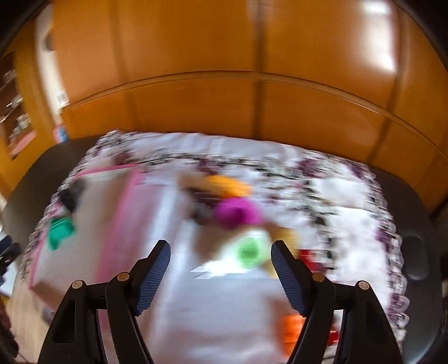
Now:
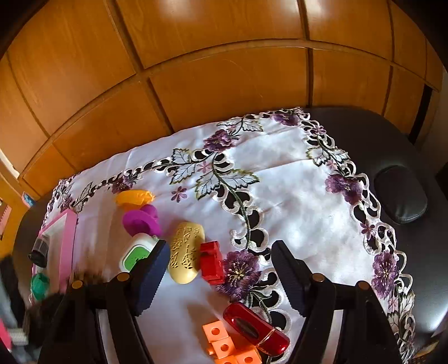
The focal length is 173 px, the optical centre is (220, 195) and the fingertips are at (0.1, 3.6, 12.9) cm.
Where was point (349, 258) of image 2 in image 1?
[377, 289]
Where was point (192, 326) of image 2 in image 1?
[269, 317]
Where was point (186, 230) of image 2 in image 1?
[286, 234]
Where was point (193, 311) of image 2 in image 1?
[272, 304]
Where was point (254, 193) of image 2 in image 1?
[331, 222]
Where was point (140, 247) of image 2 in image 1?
[251, 237]
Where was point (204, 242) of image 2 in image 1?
[297, 248]
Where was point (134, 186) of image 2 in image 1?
[222, 173]
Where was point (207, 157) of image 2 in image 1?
[299, 178]
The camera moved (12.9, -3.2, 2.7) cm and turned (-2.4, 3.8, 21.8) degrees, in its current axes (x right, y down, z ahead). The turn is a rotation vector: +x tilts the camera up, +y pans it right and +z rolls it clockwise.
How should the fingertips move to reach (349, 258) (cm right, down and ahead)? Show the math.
Match in image 1: (377, 289)
Lens distortion: noticeable, but triangulation still works here
Corrected for the turn = (377, 289) rotated by (2.4, -3.8, -21.8) degrees = (376, 217)
Disparity in y = 217 − 258 = -41 px
Pixels from centre = 217 − 195 = 22 px
Depth = (focal length × move down − pixels from centre × move ahead) / disparity = (173 × (-3.2) − 22 × 2.7) / (-41) = (-553.6 − 59.4) / (-41) = -613 / (-41) = 15.0 cm
Right of the camera ≈ 15.1 cm
Down from the camera ≈ 7.3 cm
Offset = (right, down, depth) − fingertips = (15.1, 7.3, 15.0) − (0.1, 3.6, 12.9) = (15.0, 3.7, 2.1) cm
Between the fingers? no
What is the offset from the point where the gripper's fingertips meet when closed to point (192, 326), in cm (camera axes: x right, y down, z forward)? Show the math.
Match in image 1: (269, 317)
Lens distortion: too large to triangulate
Estimated depth ≈ 14.8 cm
Right of the camera ≈ -3.0 cm
Down from the camera ≈ 14.4 cm
Offset = (right, down, depth) − fingertips = (-3.0, 14.4, 14.8) − (0.1, 3.6, 12.9) = (-3.1, 10.8, 1.9) cm
Between the fingers? no
